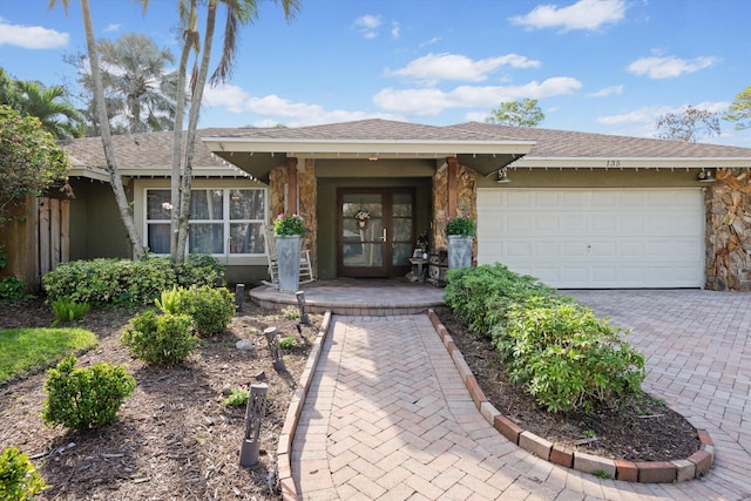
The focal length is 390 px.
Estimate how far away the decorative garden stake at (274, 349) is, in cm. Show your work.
Edges: (269, 326), (280, 372)
True size: about 42.4 cm
Size in pixels = sqrt((280 - 269)^2 + (372 - 326)^2) = 47 px
Depth = focal length * true size / size in pixels = 390 * 42.4 / 47 = 351.8 cm
